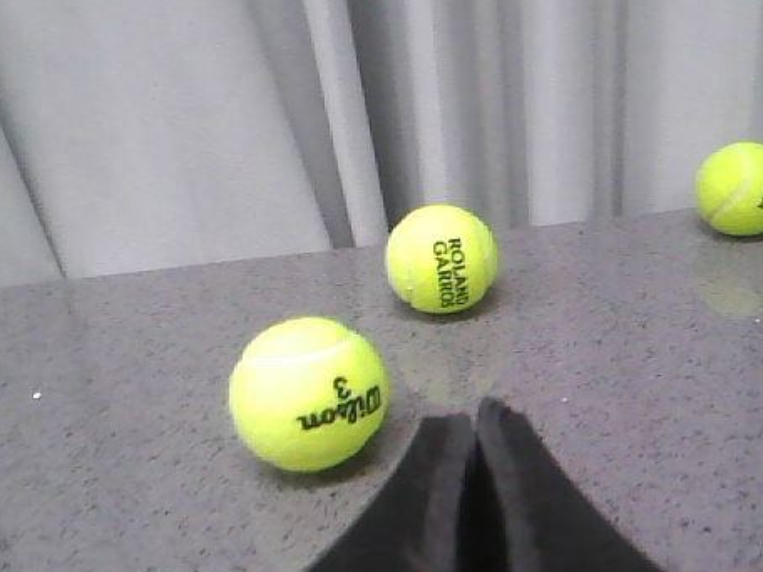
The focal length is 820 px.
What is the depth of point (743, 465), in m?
0.353
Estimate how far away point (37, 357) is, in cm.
50.2
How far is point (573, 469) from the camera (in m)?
0.359
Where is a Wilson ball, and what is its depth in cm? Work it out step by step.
Pixel: (308, 382)
Opposite edges: (256, 454), (357, 333)
Apparent size = √((357 − 256)² + (454 − 333)²) = 158 px
True size ≈ 6.6 cm
Distance from the camera = focal length × true size / apparent size = 820 × 6.6 / 158 = 34.3 cm
